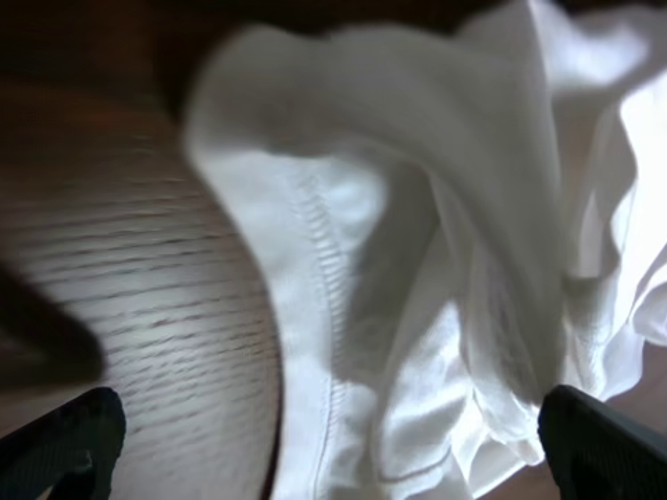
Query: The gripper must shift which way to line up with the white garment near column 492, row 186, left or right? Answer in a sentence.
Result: With the gripper as reference, the white garment near column 492, row 186 sits to the right.
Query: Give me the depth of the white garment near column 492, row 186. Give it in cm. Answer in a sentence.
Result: The white garment near column 492, row 186 has a depth from the camera of 11.2 cm.
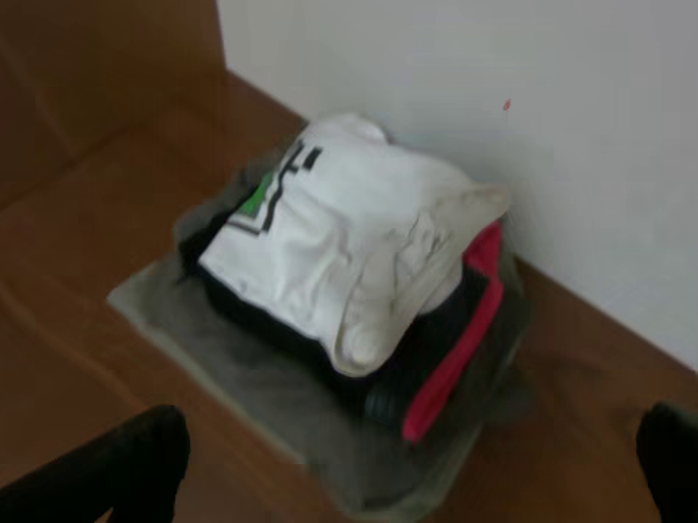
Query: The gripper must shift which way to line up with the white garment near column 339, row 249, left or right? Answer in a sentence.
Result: With the gripper as reference, the white garment near column 339, row 249 sits to the left.
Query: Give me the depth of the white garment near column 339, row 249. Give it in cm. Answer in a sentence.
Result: The white garment near column 339, row 249 has a depth from the camera of 38.1 cm.
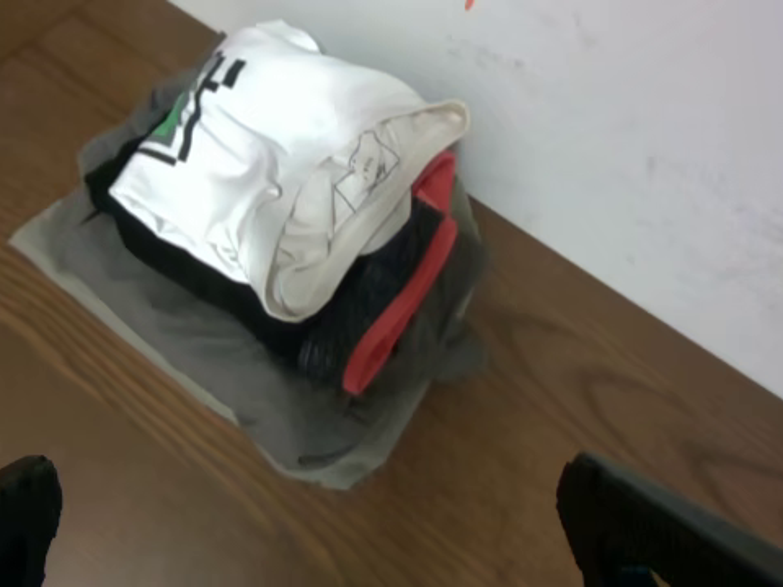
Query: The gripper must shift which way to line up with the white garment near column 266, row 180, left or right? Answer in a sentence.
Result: With the gripper as reference, the white garment near column 266, row 180 sits to the left.
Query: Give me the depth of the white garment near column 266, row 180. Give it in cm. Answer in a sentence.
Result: The white garment near column 266, row 180 has a depth from the camera of 35.8 cm.
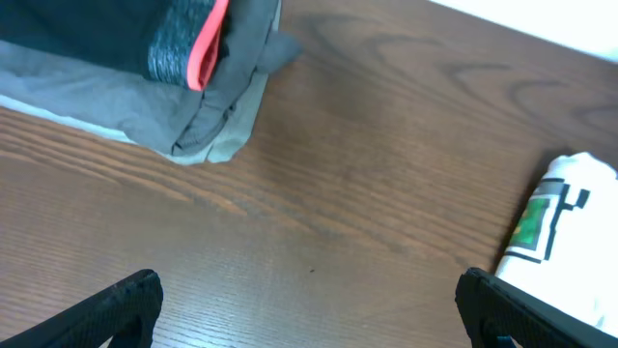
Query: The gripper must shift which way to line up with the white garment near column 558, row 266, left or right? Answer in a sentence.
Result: With the gripper as reference, the white garment near column 558, row 266 sits to the right.
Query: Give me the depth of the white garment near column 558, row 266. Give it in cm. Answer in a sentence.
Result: The white garment near column 558, row 266 has a depth from the camera of 33.5 cm.
